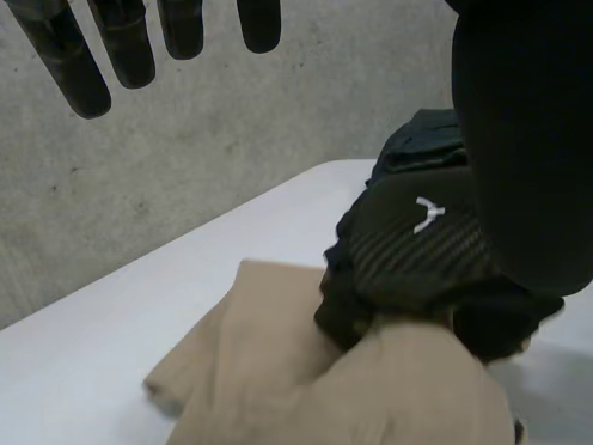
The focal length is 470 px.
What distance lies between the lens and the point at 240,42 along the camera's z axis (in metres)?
0.854

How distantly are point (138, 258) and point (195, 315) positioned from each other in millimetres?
284

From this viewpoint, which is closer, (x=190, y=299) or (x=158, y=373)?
(x=158, y=373)

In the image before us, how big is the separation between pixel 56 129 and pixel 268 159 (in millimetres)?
399

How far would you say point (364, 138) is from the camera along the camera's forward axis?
1.127m

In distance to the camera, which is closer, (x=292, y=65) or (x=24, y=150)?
(x=24, y=150)

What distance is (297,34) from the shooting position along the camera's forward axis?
0.948 meters

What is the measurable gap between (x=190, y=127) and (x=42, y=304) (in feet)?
1.201

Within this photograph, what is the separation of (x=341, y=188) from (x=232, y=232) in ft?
0.672

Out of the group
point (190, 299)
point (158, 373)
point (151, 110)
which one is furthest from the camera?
point (151, 110)

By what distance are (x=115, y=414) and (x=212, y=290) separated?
0.661 feet

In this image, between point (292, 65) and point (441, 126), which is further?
point (292, 65)

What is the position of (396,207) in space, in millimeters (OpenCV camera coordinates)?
(53, -8, 252)

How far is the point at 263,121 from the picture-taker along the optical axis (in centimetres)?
91.0

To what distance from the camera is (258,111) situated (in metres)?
0.898

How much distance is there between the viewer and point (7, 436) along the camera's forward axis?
391 millimetres

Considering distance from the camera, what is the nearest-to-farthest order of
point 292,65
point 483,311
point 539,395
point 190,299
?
point 483,311, point 539,395, point 190,299, point 292,65

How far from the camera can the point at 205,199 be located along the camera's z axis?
2.736 feet

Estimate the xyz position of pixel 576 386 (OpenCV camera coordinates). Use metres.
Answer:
(0.177, 0.104, 0.305)

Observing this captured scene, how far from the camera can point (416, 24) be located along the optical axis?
1.230 m

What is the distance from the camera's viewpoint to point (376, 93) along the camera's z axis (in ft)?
3.740

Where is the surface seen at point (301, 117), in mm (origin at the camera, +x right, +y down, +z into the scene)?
(10, -219, 981)

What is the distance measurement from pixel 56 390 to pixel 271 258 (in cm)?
28.2
